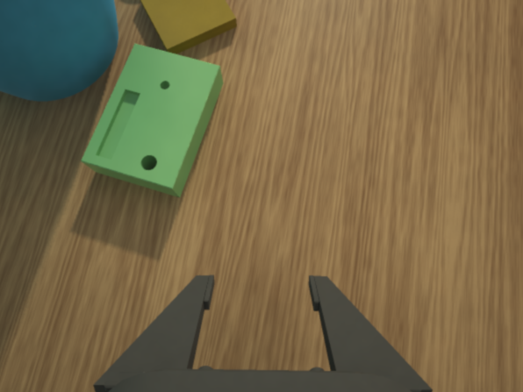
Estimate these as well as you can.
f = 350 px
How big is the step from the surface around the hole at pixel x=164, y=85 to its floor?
5 mm.

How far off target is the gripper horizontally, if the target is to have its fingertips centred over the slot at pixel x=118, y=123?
132 mm.

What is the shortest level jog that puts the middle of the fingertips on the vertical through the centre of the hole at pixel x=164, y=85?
138 mm.

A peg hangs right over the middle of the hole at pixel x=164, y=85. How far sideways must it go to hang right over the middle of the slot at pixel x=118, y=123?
39 mm.

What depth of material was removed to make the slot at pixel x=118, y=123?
4 mm.

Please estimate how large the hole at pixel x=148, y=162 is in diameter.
10 mm.

